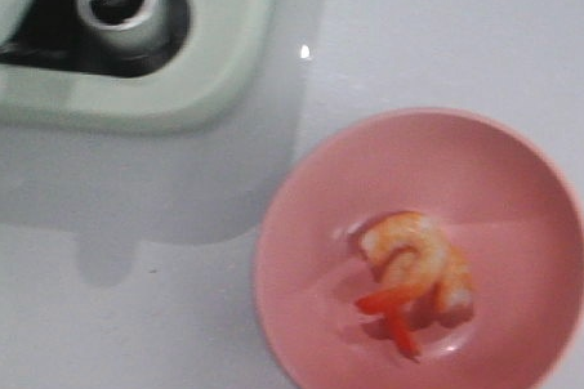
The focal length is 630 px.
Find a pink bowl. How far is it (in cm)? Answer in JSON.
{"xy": [450, 165], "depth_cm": 28.7}
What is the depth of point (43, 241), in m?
0.328
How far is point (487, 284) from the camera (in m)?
0.296
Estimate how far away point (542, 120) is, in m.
0.327
